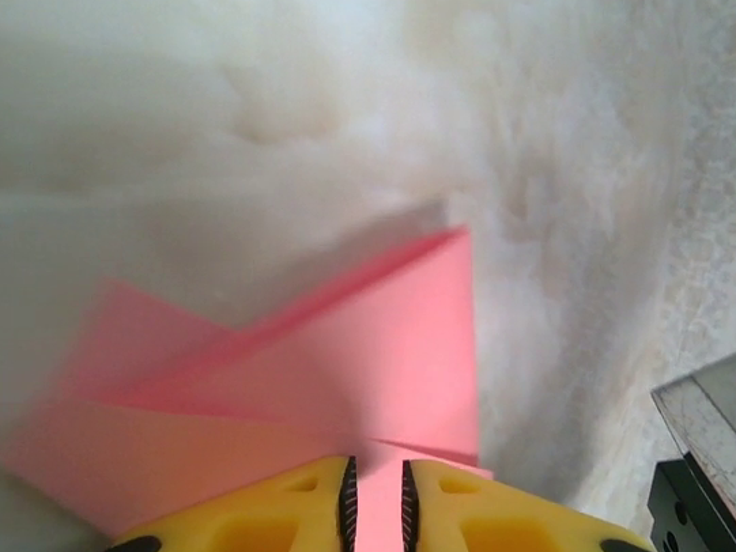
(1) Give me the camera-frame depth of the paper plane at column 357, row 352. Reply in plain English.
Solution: Estimated at 9.4 cm.
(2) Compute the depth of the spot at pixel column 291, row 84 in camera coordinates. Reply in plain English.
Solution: 7.7 cm or so.
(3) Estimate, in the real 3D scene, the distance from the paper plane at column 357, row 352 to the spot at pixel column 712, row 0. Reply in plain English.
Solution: It's about 24.7 cm.
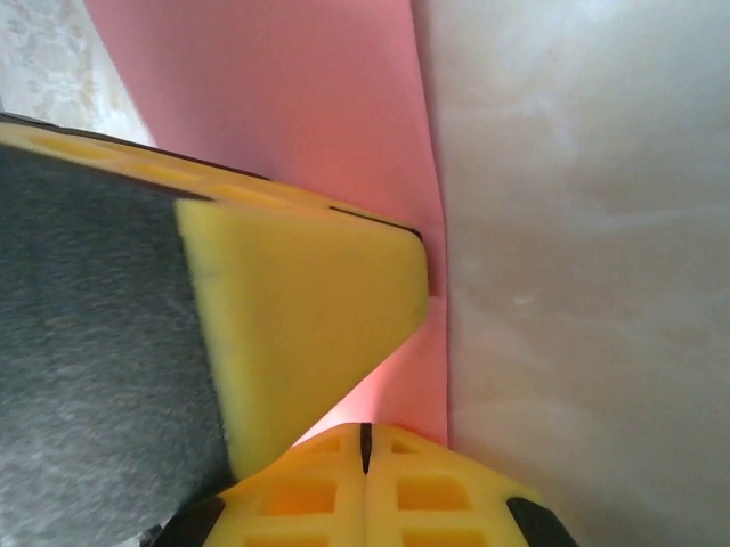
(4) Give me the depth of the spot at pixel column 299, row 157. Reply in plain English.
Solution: Estimated at 10.0 cm.
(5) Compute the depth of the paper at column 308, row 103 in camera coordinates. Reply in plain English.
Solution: 9.2 cm or so.
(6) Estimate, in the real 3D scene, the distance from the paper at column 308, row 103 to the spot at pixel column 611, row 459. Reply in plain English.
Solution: It's about 8.3 cm.
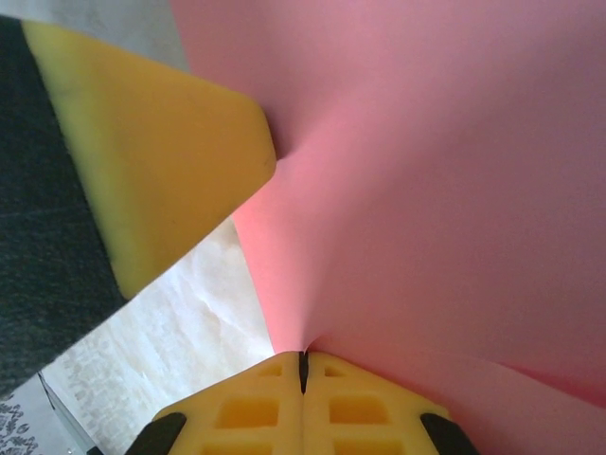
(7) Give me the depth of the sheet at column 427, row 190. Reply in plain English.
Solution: Estimated at 5.9 cm.
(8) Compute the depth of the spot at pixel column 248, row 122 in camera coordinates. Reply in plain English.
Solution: 6.9 cm or so.
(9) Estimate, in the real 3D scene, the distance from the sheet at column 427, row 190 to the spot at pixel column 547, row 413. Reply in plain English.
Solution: It's about 4.0 cm.
